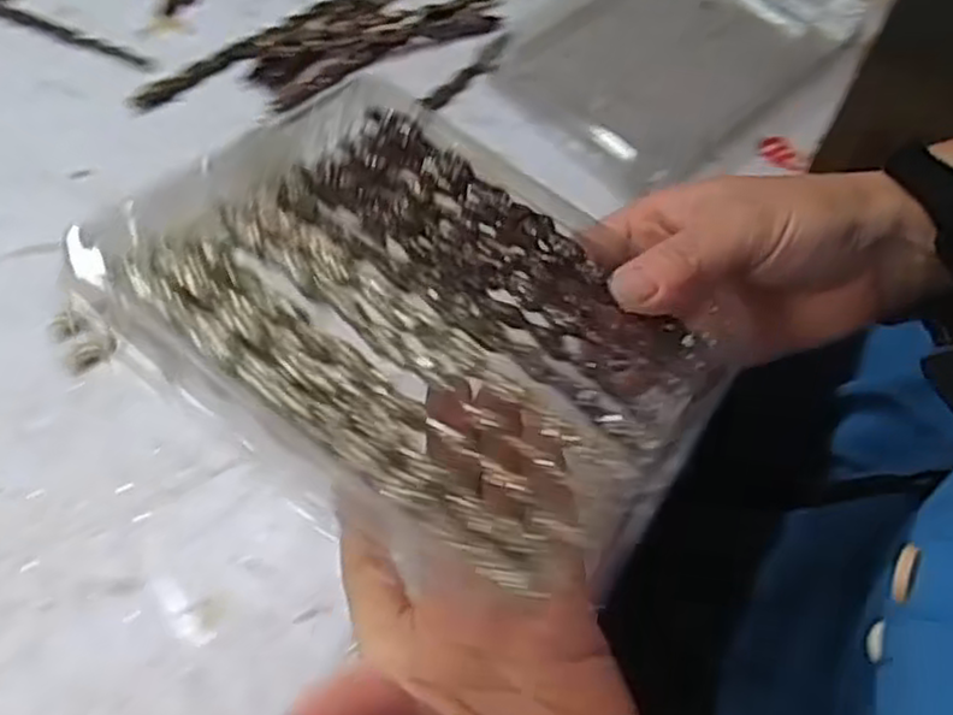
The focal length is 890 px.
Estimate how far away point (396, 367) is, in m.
0.280
